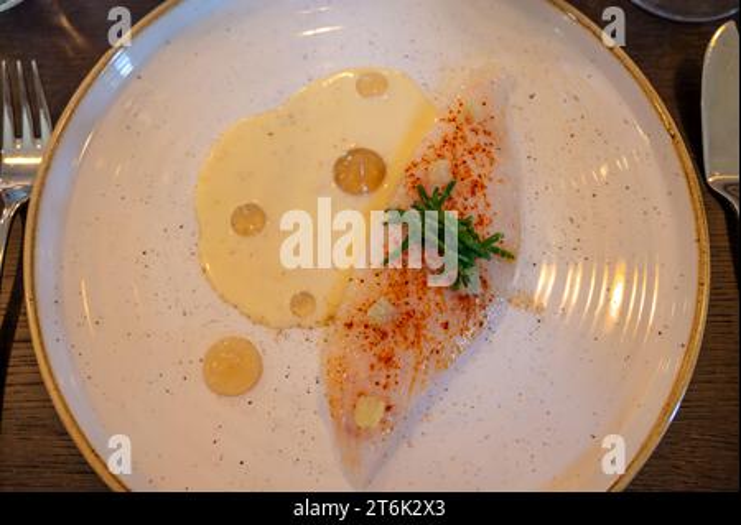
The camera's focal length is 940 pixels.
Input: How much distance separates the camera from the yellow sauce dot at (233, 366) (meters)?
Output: 0.373
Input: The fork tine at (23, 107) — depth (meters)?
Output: 0.397
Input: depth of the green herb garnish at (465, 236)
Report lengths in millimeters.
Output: 377
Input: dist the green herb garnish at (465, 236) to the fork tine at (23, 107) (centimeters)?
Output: 19.3
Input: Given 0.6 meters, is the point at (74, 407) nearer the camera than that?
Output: yes
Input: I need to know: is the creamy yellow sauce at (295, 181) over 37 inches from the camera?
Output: no
